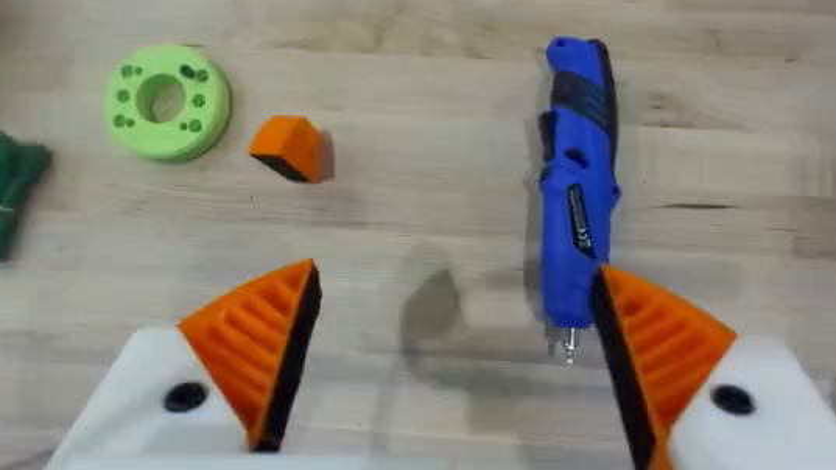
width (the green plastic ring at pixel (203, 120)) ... 9.1 centimeters
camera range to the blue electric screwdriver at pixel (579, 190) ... 37.9 centimeters
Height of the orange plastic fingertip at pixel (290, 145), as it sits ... 7.4 centimeters
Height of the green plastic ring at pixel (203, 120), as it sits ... 2.4 centimeters
